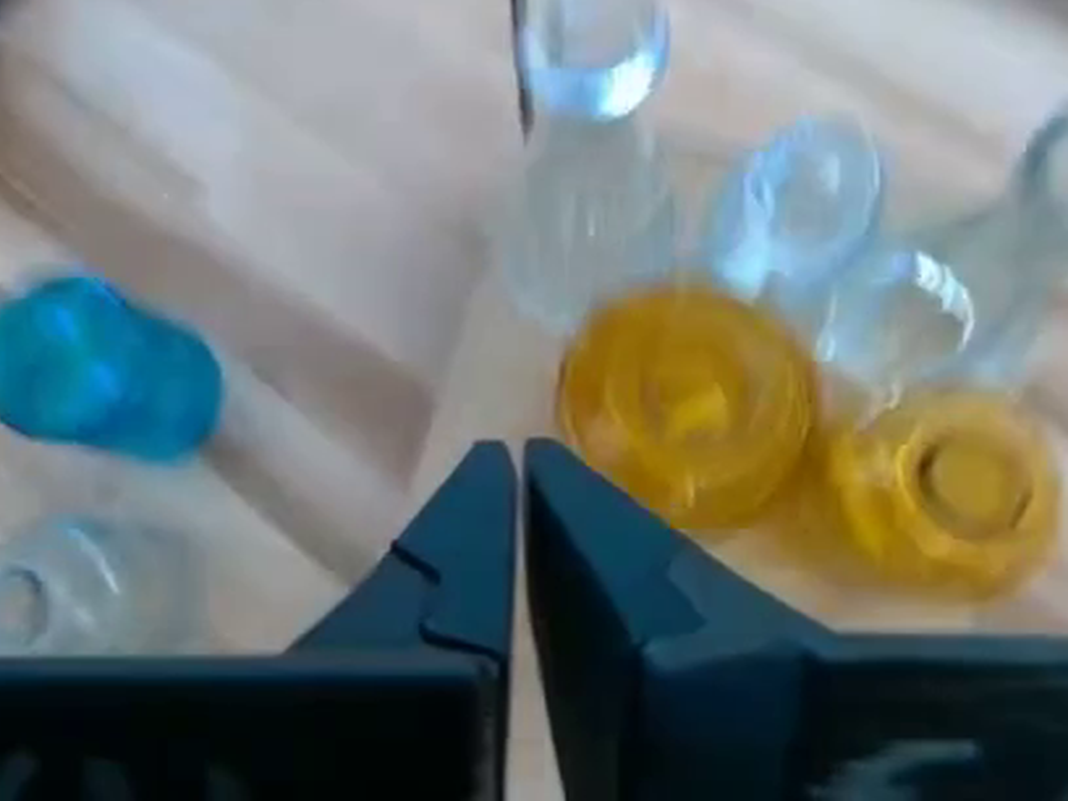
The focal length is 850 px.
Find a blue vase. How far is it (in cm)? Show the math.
Location: (95, 370)
Opposite edges: (83, 442), (113, 288)
Size in the image = √((113 - 83)² + (442 - 288)²) = 157 px
True size ≈ 5.9 cm
Distance = focal length × true size / size in the image = 850 × 5.9 / 157 = 31.9 cm
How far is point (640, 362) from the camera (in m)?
0.232
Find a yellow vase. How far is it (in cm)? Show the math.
Location: (689, 396)
Opposite edges: (588, 324), (792, 470)
Size in the image = √((792 - 588)² + (470 - 324)²) = 251 px
True size ≈ 6.5 cm
Distance = focal length × true size / size in the image = 850 × 6.5 / 251 = 22.0 cm
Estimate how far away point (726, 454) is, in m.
0.215
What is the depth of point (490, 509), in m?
0.082
